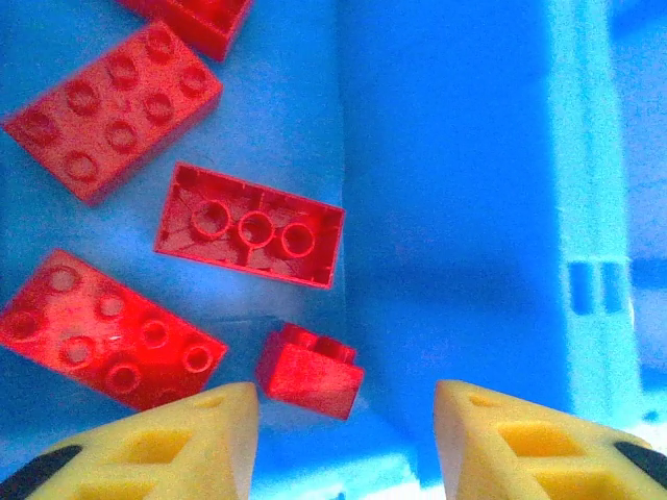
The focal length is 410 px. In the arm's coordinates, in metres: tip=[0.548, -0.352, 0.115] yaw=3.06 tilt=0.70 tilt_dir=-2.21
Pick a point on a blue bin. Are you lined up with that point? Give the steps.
Blue bin: pixel (448, 156)
Where the gripper would land if lowered vertically: (283, 371)
Offset right in the picture ~ 0.034 m
Offset up in the picture ~ 0.064 m
Picture right, in the arm's axes = (cos(yaw), sin(yaw)) = (cos(3.06), sin(3.06)) = (-0.997, 0.082)
Picture up, in the arm's axes = (-sin(yaw), cos(yaw)) = (-0.082, -0.997)
Move = offset right * picture right + offset up * picture up = 0.034 * (-0.997, 0.082) + 0.064 * (-0.082, -0.997) = (-0.039, -0.061) m
Goal = tip + move = (0.548, -0.352) + (-0.039, -0.061) = (0.509, -0.413) m
Distance to move = sqrt((-0.039)**2 + (-0.061)**2) = 0.072 m
Lined up (within 0.02 m)? 0.072 >= 0.02, so no
